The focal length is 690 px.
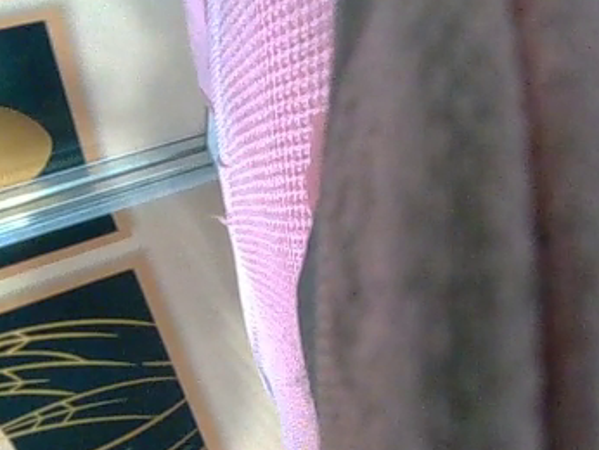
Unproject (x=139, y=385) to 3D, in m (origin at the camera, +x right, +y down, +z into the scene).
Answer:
(-0.160, 0.161, 0.689)

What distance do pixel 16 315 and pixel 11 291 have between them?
0.026 metres

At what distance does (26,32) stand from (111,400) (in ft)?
1.127

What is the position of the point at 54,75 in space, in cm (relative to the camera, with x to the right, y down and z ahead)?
(-20.0, -12.1, 59.9)

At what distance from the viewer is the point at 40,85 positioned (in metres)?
0.606

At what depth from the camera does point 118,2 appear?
1.808 feet

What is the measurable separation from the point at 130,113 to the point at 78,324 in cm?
21.7

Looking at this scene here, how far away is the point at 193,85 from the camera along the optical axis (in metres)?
0.676

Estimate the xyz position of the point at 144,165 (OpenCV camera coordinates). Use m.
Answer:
(-0.163, -0.062, 0.760)

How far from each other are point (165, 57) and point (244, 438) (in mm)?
368

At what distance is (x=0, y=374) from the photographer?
676mm

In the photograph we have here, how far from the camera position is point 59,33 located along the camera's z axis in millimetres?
559

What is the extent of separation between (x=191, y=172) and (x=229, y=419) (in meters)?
0.272

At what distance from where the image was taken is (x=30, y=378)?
26.70 inches

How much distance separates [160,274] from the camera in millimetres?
738

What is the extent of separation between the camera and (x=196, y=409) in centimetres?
68.6

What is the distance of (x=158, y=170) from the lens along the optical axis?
76.5cm
